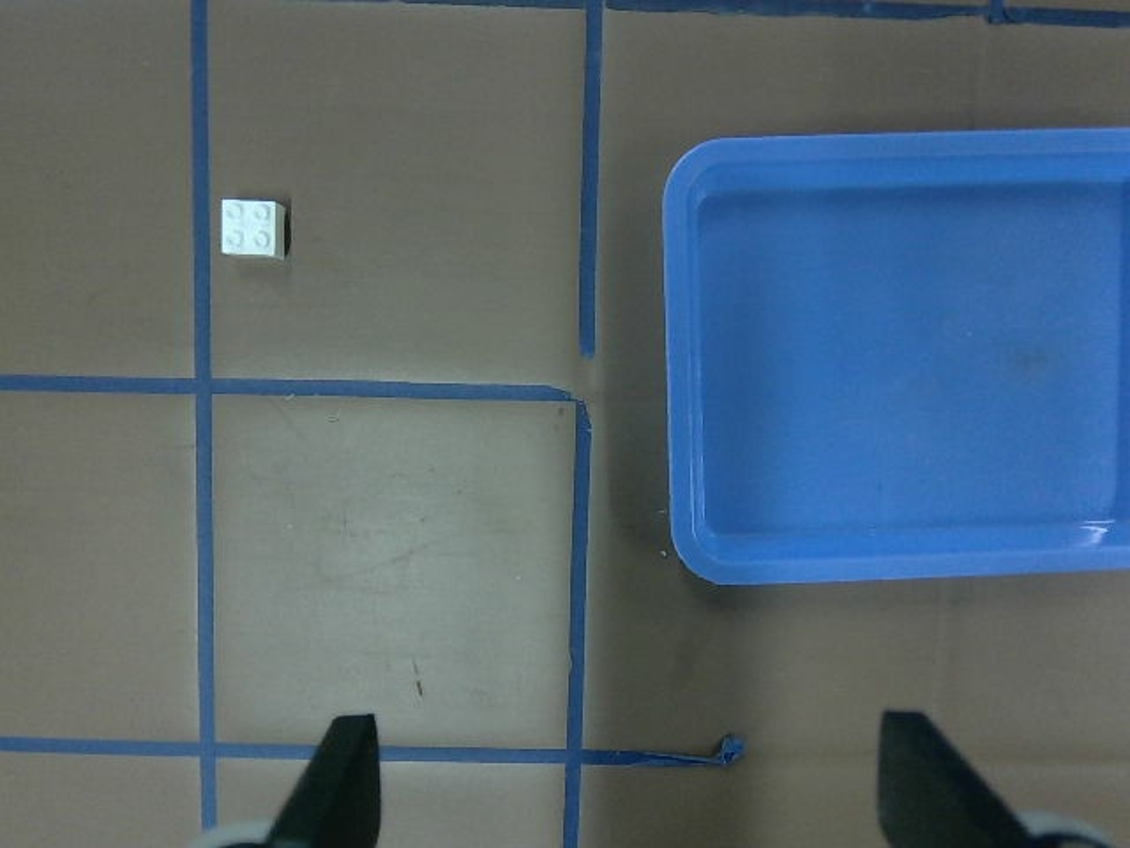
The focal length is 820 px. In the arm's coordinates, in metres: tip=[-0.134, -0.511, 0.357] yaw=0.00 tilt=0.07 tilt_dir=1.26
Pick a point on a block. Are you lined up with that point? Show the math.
Block: pixel (256, 228)
Spot straight below the gripper: (582, 490)
Offset right in the image: about -0.194 m
Offset up in the image: about 0.167 m
Image right, in the arm's axes = (cos(yaw), sin(yaw)) = (cos(0.00), sin(0.00)) = (1.000, 0.000)
Image up, in the arm's axes = (-sin(yaw), cos(yaw)) = (0.000, 1.000)
Move = offset right * image right + offset up * image up = -0.194 * (1.000, 0.000) + 0.167 * (0.000, 1.000) = (-0.194, 0.167) m
Goal = tip + move = (-0.134, -0.511) + (-0.194, 0.167) = (-0.328, -0.344) m
Length of the move = sqrt((-0.194)^2 + 0.167^2) = 0.256 m
Lined up (within 0.02 m)? 0.256 >= 0.02, so no
